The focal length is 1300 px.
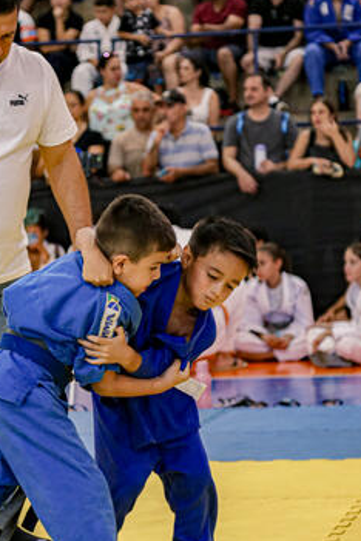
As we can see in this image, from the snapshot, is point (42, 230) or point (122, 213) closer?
point (122, 213)

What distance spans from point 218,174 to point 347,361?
77.3 inches

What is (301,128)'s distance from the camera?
11.1m

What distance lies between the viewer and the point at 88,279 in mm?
3500

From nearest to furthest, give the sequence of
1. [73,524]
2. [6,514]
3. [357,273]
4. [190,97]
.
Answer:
[73,524] → [6,514] → [357,273] → [190,97]

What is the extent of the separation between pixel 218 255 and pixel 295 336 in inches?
248

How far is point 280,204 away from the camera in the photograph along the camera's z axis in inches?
405

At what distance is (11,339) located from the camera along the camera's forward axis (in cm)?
370

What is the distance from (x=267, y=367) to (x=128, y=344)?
5929mm

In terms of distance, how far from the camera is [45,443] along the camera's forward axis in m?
3.56

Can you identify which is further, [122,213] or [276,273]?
[276,273]

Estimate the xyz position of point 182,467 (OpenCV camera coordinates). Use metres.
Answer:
(0.01, 0.59, 3.88)

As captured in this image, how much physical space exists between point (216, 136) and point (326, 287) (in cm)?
199

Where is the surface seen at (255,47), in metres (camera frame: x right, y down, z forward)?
(0.69, -2.05, 11.91)

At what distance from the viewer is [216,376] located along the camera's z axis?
926 centimetres

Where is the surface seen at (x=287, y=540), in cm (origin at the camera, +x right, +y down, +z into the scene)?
(37, 93, 447)

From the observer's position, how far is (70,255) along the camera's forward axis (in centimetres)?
366

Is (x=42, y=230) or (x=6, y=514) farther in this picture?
(x=42, y=230)

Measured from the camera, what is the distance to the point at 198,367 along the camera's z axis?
8.89 meters

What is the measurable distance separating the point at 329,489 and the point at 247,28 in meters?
7.85

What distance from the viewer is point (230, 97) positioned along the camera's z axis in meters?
12.2

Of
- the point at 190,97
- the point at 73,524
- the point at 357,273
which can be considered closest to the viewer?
the point at 73,524

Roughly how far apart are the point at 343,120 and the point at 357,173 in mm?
1670
